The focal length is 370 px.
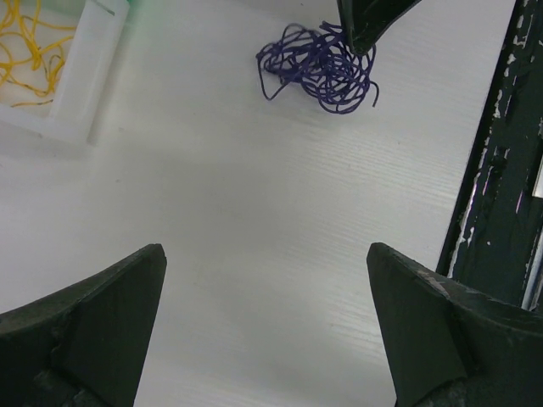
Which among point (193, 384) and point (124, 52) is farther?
point (124, 52)

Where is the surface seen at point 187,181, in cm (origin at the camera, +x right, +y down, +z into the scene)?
(-6.8, -1.8, 30.0)

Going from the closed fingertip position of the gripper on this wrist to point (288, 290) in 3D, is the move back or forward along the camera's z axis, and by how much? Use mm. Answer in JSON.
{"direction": "forward", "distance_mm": 144}

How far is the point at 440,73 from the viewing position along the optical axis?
0.31 metres

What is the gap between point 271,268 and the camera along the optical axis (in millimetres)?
294

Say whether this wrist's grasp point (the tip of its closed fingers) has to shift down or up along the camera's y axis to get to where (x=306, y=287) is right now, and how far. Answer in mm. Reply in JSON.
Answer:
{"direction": "down", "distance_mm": 48}

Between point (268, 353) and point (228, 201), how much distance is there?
0.12m

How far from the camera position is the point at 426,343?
0.10m

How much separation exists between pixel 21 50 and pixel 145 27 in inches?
4.08

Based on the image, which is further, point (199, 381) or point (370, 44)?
point (199, 381)

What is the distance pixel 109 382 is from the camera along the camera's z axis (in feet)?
0.32

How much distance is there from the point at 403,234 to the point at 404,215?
0.01m

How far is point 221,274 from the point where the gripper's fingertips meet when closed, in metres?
0.15

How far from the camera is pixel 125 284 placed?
108 millimetres

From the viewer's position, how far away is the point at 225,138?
0.992 ft

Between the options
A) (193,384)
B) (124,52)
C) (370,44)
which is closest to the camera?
(370,44)

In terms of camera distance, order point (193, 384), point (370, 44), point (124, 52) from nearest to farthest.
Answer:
point (370, 44) → point (193, 384) → point (124, 52)

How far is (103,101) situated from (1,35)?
0.330ft

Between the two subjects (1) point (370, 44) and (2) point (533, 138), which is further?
(2) point (533, 138)

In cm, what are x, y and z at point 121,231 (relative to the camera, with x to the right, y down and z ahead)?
(-12.2, 2.2, 29.7)

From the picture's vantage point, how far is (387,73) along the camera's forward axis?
0.31 metres

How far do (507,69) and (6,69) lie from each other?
41.8 cm

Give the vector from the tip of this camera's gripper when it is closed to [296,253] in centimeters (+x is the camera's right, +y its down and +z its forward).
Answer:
(2.2, 2.1, 14.6)

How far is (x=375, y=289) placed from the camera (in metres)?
0.14

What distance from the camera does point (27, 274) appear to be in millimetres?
295

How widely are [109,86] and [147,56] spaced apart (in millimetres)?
41

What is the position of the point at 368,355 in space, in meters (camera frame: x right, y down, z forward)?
(0.077, 0.121, 0.289)
